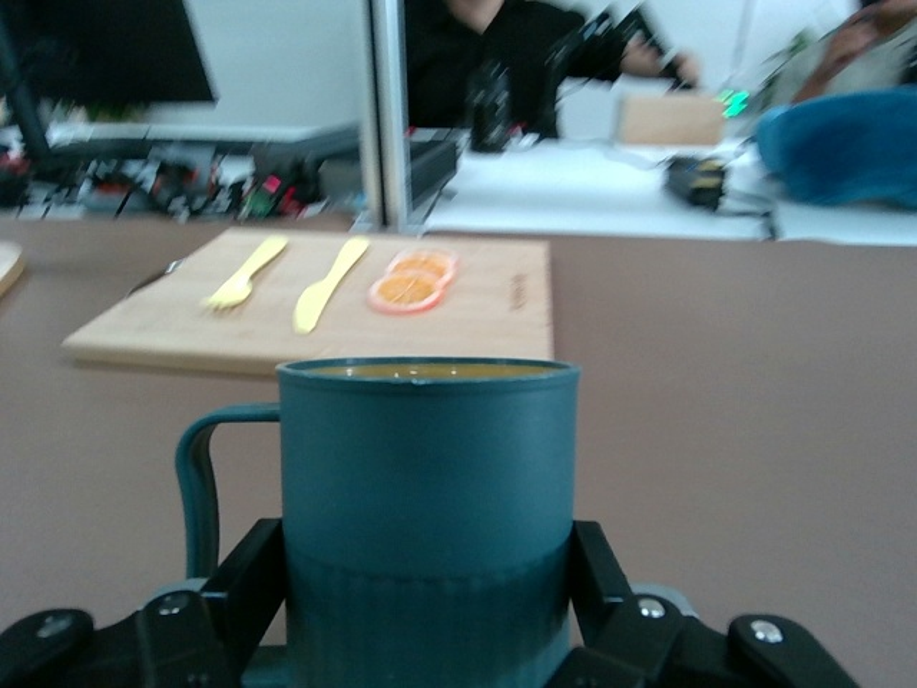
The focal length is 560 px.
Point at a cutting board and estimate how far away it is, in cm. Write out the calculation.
Location: (495, 308)
Opposite edges: (125, 298), (550, 309)
Apparent size = sqrt((550 - 125)^2 + (309 - 298)^2) = 425 px
True size ≈ 33.2 cm
Distance from the camera = focal length * true size / apparent size = 560 * 33.2 / 425 = 43.7 cm
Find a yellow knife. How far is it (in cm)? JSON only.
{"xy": [317, 294], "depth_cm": 42.7}
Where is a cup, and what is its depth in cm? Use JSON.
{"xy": [427, 466], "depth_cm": 11.2}
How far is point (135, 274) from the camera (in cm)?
51.8
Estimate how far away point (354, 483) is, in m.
0.114
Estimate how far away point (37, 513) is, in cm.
26.0
